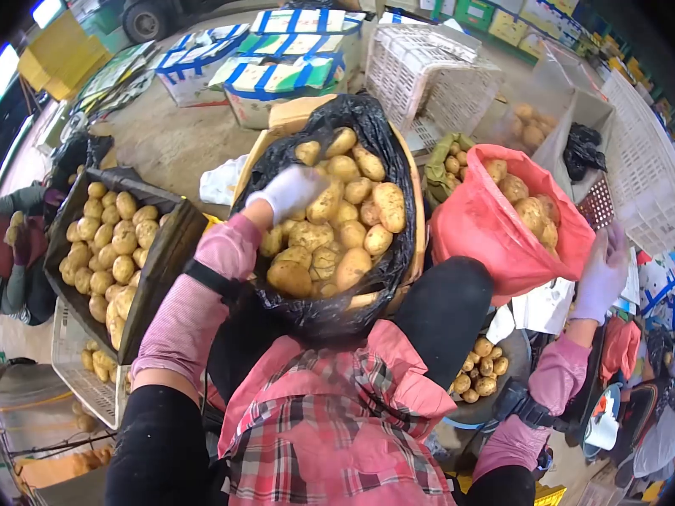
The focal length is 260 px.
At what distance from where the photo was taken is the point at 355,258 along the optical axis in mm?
569

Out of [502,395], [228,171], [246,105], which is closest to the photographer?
[502,395]

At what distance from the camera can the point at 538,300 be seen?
65.3 centimetres

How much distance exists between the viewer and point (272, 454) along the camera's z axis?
0.191 metres

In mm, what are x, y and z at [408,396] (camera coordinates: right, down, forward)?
(113, 221, 349)

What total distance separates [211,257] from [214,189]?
74.0cm

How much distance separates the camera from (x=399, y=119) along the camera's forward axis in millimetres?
753

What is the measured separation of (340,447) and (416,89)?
77.7cm

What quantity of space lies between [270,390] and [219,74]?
3.334 feet

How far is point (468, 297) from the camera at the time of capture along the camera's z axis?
348 mm

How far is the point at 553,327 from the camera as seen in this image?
1.960 feet

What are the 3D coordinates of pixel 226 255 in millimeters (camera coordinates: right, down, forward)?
(-136, 1, 299)

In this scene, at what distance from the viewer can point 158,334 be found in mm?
233

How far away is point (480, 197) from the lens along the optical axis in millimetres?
373

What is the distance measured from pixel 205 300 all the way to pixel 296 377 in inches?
8.64

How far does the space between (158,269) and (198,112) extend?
1078mm

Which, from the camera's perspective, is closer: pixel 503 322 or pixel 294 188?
pixel 294 188

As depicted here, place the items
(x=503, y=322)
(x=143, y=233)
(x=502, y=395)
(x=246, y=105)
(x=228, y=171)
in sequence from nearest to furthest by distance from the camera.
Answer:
1. (x=502, y=395)
2. (x=143, y=233)
3. (x=503, y=322)
4. (x=246, y=105)
5. (x=228, y=171)

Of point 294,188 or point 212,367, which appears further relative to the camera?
point 212,367

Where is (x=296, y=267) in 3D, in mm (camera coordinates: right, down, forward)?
(-84, 29, 531)

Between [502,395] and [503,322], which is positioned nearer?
[502,395]

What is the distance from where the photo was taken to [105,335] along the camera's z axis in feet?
1.340

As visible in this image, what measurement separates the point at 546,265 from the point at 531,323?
49.3 centimetres
